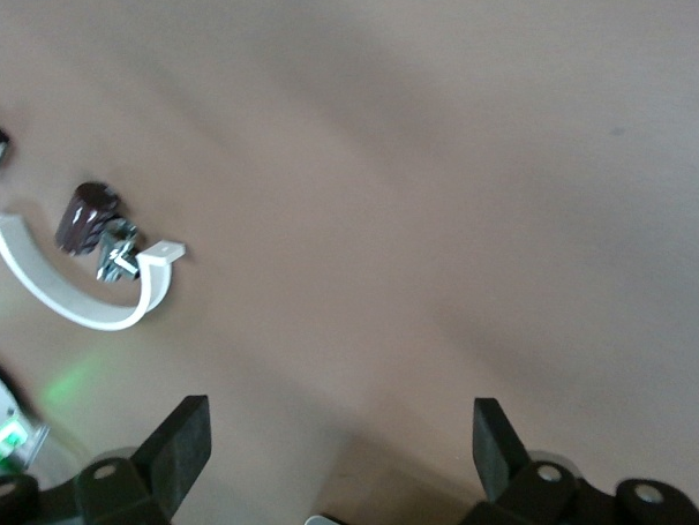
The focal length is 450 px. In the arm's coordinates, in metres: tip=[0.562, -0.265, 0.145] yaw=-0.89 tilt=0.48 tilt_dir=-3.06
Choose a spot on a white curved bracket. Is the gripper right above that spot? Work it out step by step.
White curved bracket: pixel (25, 260)
Where the gripper would land: (416, 245)
Error right in the image ~ -0.350 m
Error up in the image ~ -0.051 m
Image right, in the arm's axes = (cos(yaw), sin(yaw)) = (cos(-0.89), sin(-0.89)) = (0.629, -0.777)
Image up, in the arm's axes = (-sin(yaw), cos(yaw)) = (0.777, 0.629)
Move = error right * image right + error up * image up = -0.350 * (0.629, -0.777) + (-0.051) * (0.777, 0.629) = (-0.260, 0.240) m
Goal = tip + move = (0.562, -0.265) + (-0.260, 0.240) = (0.302, -0.025) m
Length of the move = sqrt((-0.260)**2 + 0.240**2) = 0.354 m
Lined up (within 0.02 m)? 0.354 >= 0.02, so no
